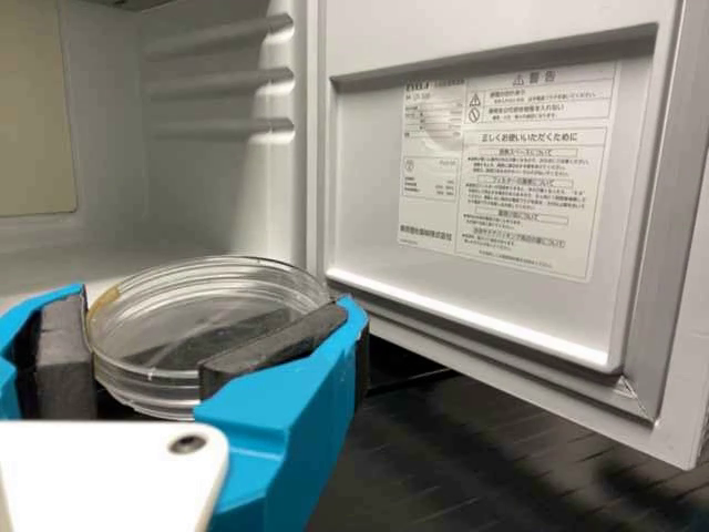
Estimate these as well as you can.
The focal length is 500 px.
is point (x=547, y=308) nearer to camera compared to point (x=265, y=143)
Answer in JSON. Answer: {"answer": true}
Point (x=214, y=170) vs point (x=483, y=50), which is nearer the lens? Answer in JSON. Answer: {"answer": "point (x=483, y=50)"}
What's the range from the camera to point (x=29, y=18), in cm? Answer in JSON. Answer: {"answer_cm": 54.3}
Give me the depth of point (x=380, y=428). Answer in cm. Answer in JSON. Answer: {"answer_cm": 35.6}
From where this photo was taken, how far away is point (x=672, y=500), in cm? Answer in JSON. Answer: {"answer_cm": 28.3}
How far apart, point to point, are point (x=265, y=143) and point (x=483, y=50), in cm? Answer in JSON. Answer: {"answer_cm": 25.0}
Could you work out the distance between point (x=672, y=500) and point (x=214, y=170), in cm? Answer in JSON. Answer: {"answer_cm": 49.4}
